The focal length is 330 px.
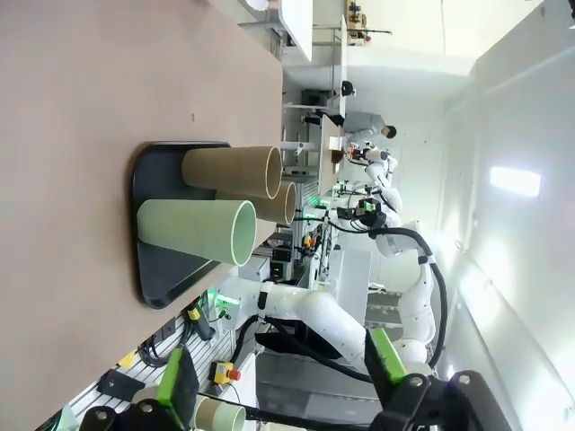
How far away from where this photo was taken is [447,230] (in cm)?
434.6

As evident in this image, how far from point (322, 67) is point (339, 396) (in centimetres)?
381.2

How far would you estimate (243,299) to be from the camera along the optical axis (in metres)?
1.016

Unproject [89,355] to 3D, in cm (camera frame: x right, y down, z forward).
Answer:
(-25.4, 17.5, 35.3)

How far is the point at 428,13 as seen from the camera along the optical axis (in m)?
3.526

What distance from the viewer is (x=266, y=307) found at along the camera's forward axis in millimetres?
996

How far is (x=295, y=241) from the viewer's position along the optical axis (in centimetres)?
248.0

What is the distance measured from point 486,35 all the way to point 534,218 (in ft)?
9.158

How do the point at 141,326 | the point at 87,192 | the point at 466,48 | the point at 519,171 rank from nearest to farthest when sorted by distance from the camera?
the point at 87,192
the point at 141,326
the point at 519,171
the point at 466,48

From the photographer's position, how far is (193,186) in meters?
0.579

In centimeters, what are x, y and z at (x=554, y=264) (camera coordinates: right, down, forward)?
(210.2, 32.5, 186.7)

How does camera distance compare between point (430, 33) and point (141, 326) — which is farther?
point (430, 33)

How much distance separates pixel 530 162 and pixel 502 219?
69.8cm

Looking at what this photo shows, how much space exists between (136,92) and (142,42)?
0.240 feet

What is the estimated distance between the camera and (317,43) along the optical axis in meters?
3.770

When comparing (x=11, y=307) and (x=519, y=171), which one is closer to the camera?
(x=11, y=307)

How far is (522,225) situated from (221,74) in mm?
2977

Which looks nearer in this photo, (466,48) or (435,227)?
(466,48)

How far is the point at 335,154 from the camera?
107.91 inches

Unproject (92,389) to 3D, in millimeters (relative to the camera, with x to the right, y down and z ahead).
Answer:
(-378, 334, 514)

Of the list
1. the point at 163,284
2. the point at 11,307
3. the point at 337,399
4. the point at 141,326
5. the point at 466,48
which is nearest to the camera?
the point at 11,307

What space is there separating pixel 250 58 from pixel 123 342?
2.277 feet

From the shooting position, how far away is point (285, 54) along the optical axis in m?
3.814
